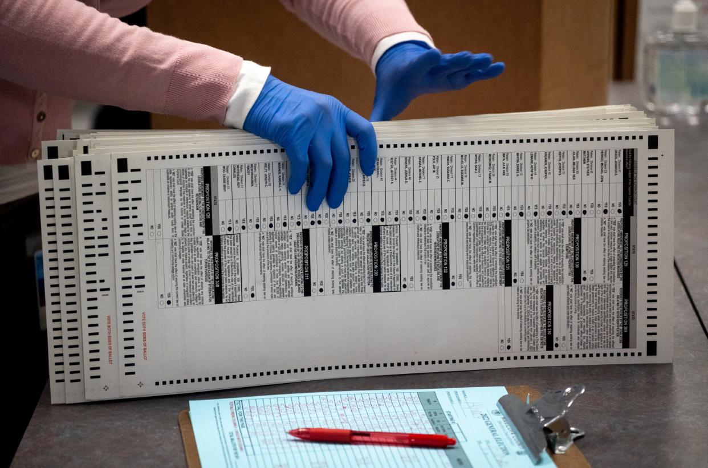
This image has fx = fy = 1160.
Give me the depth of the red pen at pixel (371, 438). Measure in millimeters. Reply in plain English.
The distance from the camera to the red pen at pixel (371, 438) is 942 mm.
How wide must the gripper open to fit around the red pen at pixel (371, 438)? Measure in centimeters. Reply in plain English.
Edge to edge, the red pen at pixel (371, 438) spans 0.9 cm.
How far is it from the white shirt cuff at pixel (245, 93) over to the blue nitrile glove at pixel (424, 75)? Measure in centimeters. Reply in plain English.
A straight line from the white shirt cuff at pixel (245, 93) to the blue nitrile glove at pixel (424, 75) would be 23.7 cm long.
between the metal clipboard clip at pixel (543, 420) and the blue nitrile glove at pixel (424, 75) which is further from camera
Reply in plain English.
When the metal clipboard clip at pixel (543, 420) and the blue nitrile glove at pixel (424, 75) are compared by camera distance, the farther is the blue nitrile glove.
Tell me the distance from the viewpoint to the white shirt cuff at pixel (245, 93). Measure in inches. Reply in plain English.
Relative to the camera, the white shirt cuff at pixel (245, 93) sits at a depth of 42.7 in.
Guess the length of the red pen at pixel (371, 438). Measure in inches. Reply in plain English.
Along its longest axis, the red pen at pixel (371, 438) measures 5.3 in.
